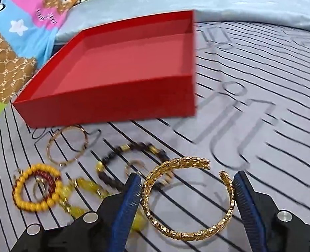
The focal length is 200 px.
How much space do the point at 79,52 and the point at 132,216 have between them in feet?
1.25

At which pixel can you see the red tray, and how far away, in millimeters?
(120,99), 199 millimeters

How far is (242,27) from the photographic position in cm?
34.9

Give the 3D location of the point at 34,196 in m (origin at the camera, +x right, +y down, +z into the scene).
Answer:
(-0.135, 0.074, 0.187)

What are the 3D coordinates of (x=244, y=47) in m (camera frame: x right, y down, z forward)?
(0.141, -0.129, 0.291)

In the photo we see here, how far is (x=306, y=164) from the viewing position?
0.459ft

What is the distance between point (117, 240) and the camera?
2.84 inches

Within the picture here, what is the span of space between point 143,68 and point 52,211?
0.740ft

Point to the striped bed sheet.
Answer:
(302, 169)

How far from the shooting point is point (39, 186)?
0.20 meters

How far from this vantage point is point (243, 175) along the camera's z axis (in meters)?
0.10

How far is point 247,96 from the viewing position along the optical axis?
0.21 m

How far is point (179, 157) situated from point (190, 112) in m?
0.05

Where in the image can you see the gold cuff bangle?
(187, 199)

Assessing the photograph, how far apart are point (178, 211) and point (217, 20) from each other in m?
0.39

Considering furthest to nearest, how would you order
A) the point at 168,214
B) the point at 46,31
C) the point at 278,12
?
1. the point at 46,31
2. the point at 278,12
3. the point at 168,214

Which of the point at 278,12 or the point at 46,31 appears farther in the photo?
the point at 46,31

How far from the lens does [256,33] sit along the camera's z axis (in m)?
0.33

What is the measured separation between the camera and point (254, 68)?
247mm

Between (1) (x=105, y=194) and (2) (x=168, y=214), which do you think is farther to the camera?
(1) (x=105, y=194)
